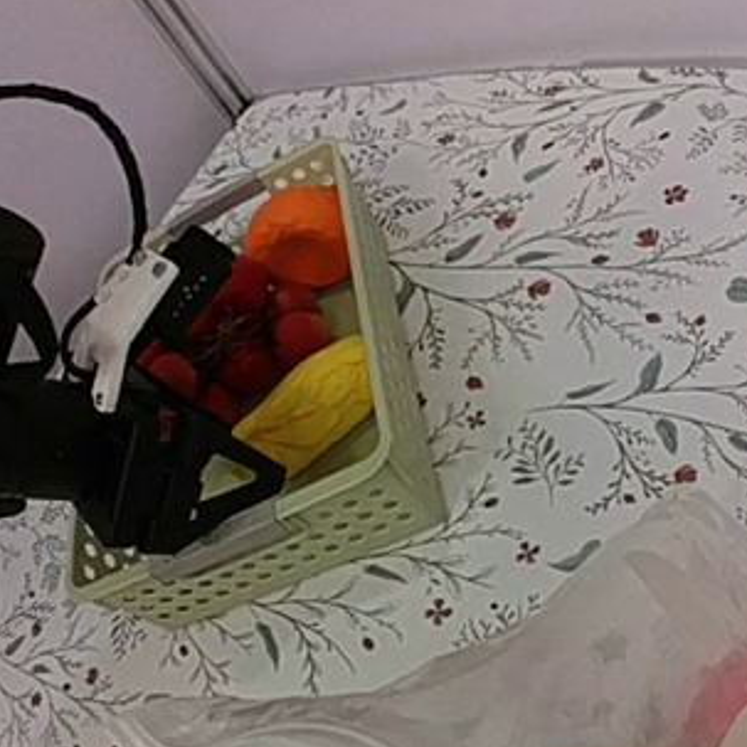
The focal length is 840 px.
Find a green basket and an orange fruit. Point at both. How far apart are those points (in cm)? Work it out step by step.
Green basket: pixel (373, 491), depth ≈ 40.8 cm
Orange fruit: pixel (297, 237), depth ≈ 53.7 cm
Offset in the image plane ≈ 17.6 cm
Depth offset = 53.7 − 40.8 = 12.9 cm
Straight-line distance = √(offset in the image plane² + depth offset²) = √(17.6² + 12.9²) = 21.8 cm
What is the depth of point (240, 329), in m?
0.514
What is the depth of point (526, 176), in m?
0.573
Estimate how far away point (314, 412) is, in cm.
45.5
